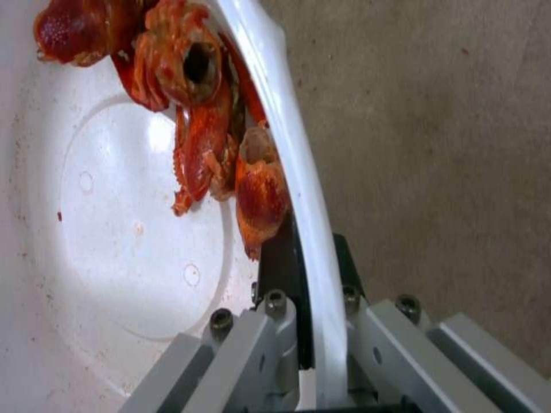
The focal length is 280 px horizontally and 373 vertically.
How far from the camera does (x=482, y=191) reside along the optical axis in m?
0.63

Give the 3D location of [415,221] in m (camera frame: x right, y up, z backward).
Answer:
(0.358, -0.021, -0.720)

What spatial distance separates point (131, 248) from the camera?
18.9 centimetres

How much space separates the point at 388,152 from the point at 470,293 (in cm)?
33.1

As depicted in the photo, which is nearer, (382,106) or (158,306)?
(158,306)

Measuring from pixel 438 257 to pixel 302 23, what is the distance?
55.7 centimetres

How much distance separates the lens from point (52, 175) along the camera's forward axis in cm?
18.8

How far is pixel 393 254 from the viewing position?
778 millimetres

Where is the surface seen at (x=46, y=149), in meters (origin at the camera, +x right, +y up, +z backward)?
(-0.150, 0.030, -0.184)

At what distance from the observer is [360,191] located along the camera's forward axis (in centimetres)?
77.1

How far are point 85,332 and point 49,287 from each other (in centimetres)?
3.4

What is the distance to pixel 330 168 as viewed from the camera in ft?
2.58

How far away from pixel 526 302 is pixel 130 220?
84.4 cm

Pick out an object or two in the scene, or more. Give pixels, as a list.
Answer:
- white wall [299, 189]

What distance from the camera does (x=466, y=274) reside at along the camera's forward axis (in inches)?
27.18

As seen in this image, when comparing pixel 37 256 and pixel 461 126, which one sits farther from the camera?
pixel 461 126

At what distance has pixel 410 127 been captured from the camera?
0.68 metres
